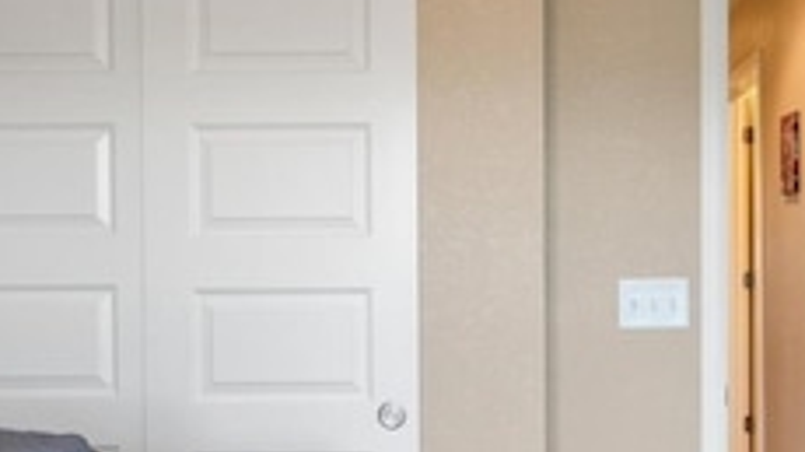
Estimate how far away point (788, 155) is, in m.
4.023
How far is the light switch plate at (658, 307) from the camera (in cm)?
244.9
